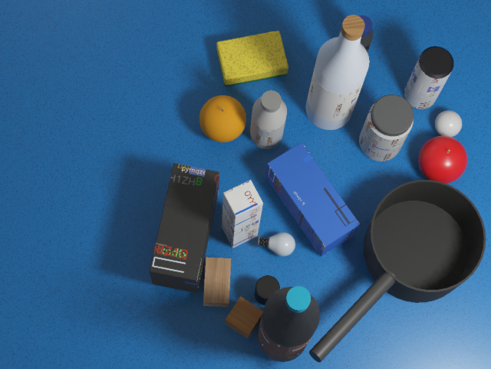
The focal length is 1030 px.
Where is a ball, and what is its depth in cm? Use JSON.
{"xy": [448, 123], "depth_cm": 162.3}
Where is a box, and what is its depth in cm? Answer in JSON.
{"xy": [185, 227], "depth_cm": 150.6}
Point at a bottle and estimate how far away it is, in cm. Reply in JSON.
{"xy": [338, 77], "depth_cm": 147.0}
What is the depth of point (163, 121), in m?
1.65
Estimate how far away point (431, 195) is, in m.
1.59
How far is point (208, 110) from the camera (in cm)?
159.4
